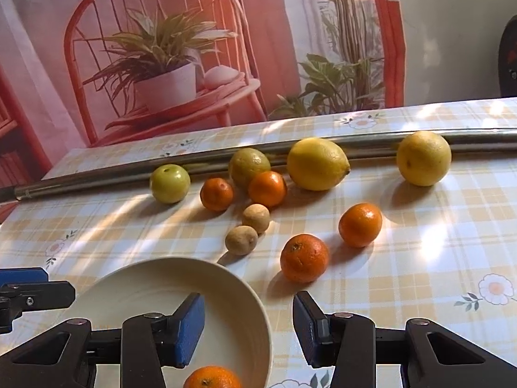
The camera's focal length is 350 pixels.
### Taking horizontal pixel position as a number rising toward the right, does the tangerine at [208, 379] score higher than the orange at [305, 257]?
no

### Which edge of the photo, right or left, is the green apple at [169, 180] nearer to?
left

### Which way, right or left in the camera view, would the green apple at [169, 180] need to slide to close the horizontal gap with the orange at [305, 257]?
right

### Does reaching the tangerine at [208, 379] with the camera take a longer move than reaching the green apple at [169, 180]?
no

### Would the green apple at [169, 180] need a longer hook than the orange at [305, 257] to pull it in to the camera?
yes

